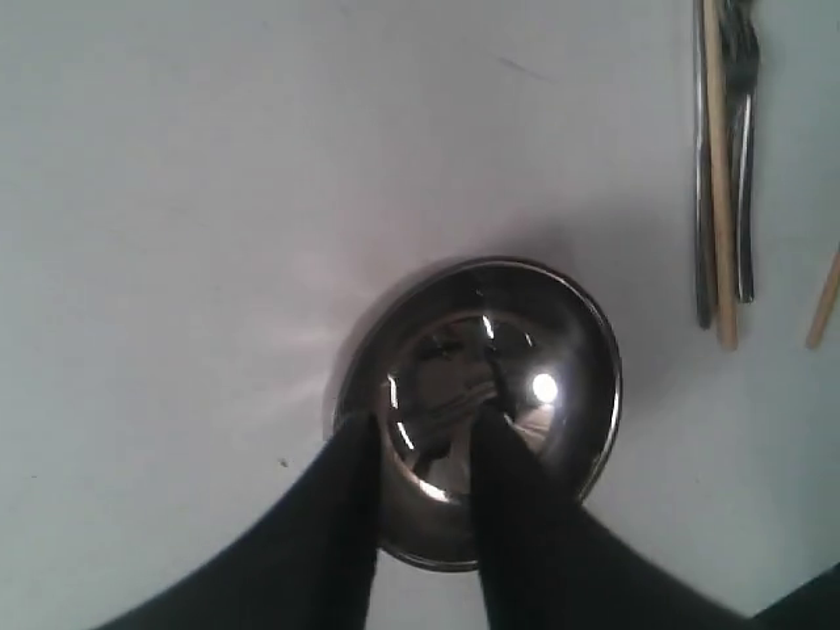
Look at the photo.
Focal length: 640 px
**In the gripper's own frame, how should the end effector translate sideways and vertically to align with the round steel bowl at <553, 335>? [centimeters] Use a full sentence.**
To line the gripper up with the round steel bowl at <553, 335> in its own frame, it should move 5.6 centimeters to the right and 4.5 centimeters down.

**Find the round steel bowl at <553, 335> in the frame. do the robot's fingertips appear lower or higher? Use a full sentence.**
In the frame, the robot's fingertips appear lower than the round steel bowl at <553, 335>.

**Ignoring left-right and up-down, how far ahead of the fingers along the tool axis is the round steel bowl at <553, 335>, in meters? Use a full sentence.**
The fingertips would come level with the round steel bowl at <553, 335> after a forward move of 0.150 meters.

